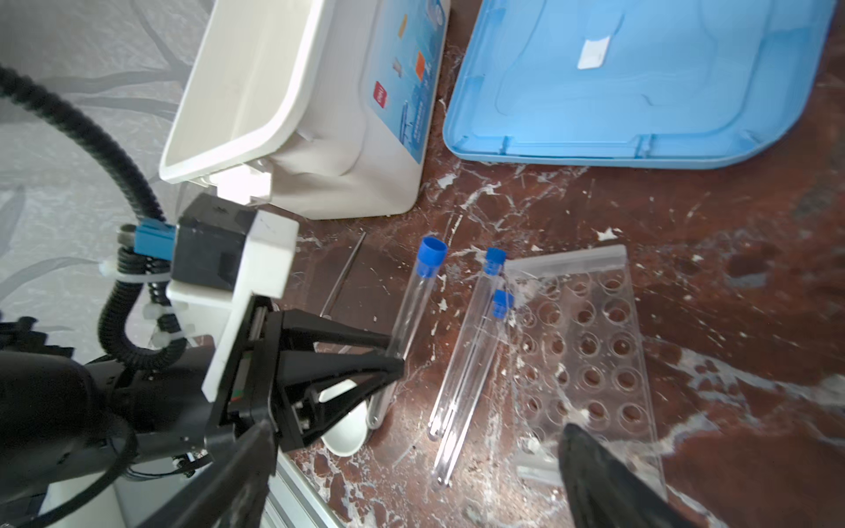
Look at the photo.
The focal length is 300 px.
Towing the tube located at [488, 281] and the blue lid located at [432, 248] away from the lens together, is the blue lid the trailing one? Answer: Yes.
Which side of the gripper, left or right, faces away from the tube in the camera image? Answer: Left.
